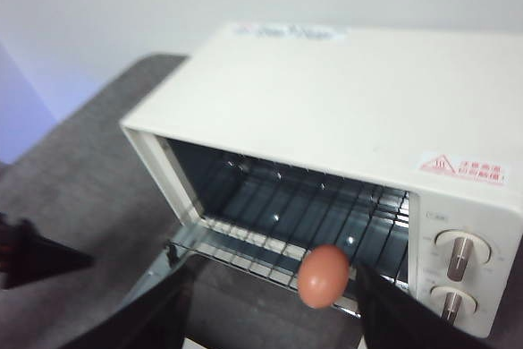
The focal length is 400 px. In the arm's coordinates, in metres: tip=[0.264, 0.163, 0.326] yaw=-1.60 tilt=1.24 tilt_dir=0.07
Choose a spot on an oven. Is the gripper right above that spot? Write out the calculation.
Oven: pixel (364, 102)
Going straight down, the gripper lands: below the picture
Error right in the picture ≈ 0.055 m
Error up in the picture ≈ 0.233 m
Picture right, in the arm's axes = (cos(yaw), sin(yaw)) = (cos(-1.60), sin(-1.60)) = (-0.029, -1.000)
Picture up, in the arm's axes = (-sin(yaw), cos(yaw)) = (1.000, -0.029)
Move = error right × picture right + error up × picture up = 0.055 × (-0.029, -1.000) + 0.233 × (1.000, -0.029) = (0.231, -0.062) m
New position = tip + move = (0.264, 0.163) + (0.231, -0.062) = (0.495, 0.101) m
Distance to move = √(0.231² + (-0.062)²) = 0.239 m
Lined up (within 0.02 m)? 0.239 ≥ 0.02, so no
